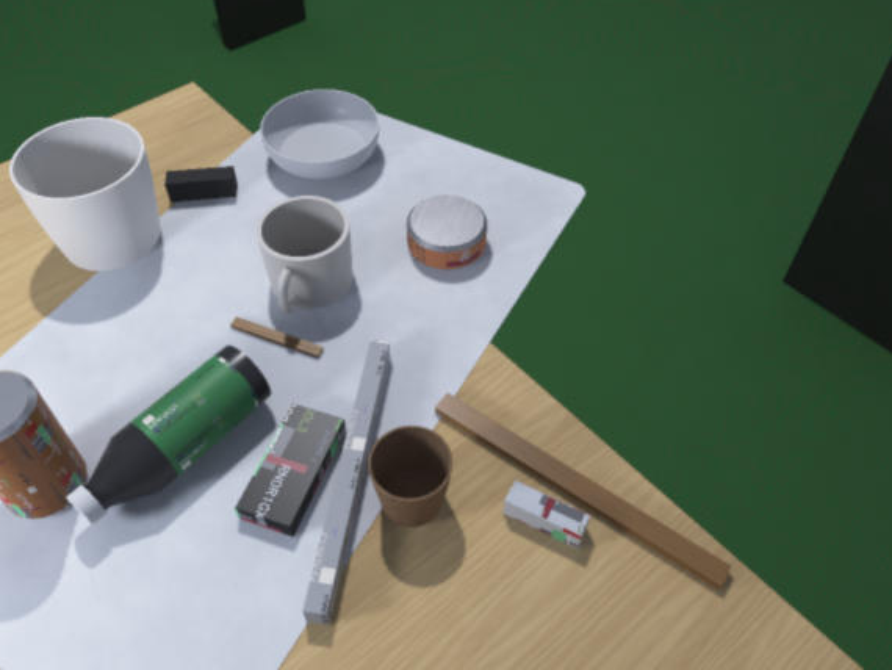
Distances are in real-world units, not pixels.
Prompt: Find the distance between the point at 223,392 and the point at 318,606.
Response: 193 mm

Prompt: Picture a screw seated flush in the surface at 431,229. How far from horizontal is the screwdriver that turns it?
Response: 90°

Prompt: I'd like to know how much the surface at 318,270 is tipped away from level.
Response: 89°

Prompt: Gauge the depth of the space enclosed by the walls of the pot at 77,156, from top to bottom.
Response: 106 mm

